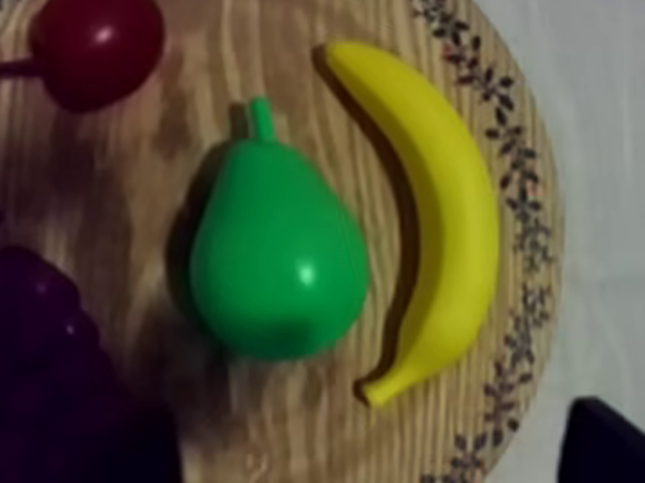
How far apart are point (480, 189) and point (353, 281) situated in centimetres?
7.8

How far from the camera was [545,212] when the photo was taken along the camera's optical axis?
334 millimetres

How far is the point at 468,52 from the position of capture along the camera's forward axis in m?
0.33

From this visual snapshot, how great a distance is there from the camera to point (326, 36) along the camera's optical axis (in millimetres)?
310

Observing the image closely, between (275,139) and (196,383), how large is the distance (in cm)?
10.5

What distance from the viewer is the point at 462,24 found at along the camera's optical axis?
32.7 centimetres

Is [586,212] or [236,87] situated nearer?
[236,87]

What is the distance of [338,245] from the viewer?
0.24 m

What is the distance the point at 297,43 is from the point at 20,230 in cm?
14.5

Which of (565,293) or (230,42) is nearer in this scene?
(230,42)

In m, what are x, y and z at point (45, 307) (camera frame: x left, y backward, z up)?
(0.094, -0.221, -0.021)

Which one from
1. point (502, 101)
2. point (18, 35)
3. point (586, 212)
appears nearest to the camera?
point (18, 35)

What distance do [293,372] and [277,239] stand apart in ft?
0.27

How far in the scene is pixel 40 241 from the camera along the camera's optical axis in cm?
26.1

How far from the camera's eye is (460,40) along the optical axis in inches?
12.84

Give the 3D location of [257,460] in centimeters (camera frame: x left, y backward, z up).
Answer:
(2.8, -28.7, -9.4)

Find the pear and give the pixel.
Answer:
(277, 263)

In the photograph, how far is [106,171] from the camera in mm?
274
